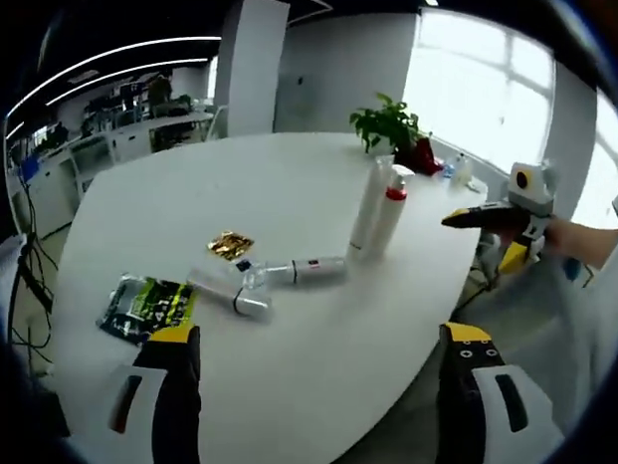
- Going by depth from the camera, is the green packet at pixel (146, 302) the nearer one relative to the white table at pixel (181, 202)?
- yep
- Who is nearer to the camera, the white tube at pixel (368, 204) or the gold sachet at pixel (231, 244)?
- the white tube
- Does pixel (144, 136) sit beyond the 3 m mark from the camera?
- nope
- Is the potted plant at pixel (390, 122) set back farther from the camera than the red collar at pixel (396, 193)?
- yep
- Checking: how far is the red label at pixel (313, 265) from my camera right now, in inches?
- ~12.1 in
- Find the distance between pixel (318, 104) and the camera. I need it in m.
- ~2.826 m
